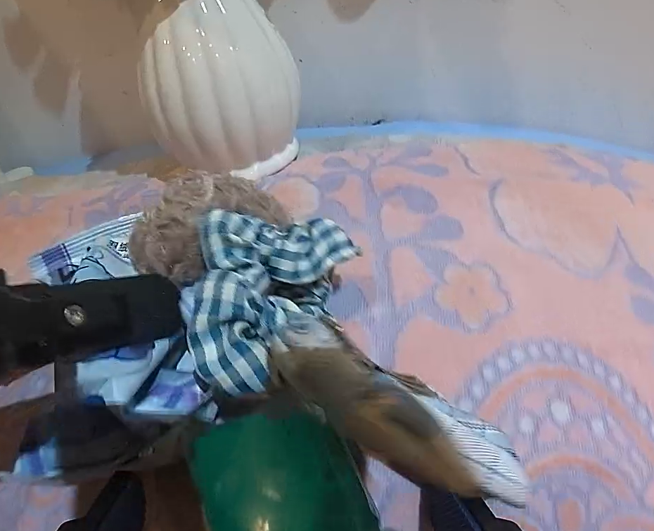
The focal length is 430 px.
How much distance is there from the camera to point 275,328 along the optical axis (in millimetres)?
103

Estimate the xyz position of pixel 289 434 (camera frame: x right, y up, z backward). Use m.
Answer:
(-0.009, -0.040, -0.097)

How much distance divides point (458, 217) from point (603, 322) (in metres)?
0.08

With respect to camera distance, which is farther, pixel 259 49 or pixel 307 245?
pixel 259 49

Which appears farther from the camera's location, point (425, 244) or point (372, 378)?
point (425, 244)

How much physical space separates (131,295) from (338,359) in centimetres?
5.2

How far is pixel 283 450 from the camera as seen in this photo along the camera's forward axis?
0.09 m

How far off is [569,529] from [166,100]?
0.25 meters

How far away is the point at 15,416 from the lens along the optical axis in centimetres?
14.6

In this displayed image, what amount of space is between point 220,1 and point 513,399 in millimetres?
223

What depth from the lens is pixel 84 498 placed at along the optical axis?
11.6cm

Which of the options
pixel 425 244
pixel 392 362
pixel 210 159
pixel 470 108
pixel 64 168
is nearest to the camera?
pixel 392 362

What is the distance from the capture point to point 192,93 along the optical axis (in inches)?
8.03

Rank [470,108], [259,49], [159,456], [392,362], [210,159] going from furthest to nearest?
[470,108], [210,159], [259,49], [392,362], [159,456]

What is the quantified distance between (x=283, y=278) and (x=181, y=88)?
0.469 ft

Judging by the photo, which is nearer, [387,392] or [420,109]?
[387,392]

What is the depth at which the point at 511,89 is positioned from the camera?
272 mm

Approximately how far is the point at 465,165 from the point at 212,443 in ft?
0.63

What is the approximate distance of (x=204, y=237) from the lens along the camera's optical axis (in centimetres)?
11.4

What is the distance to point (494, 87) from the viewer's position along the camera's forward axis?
275 millimetres

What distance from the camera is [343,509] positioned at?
0.09 m

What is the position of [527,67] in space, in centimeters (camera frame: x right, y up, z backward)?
(13.9, 14.4, -25.7)

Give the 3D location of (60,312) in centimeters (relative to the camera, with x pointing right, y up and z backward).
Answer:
(-5.5, -0.8, -7.8)
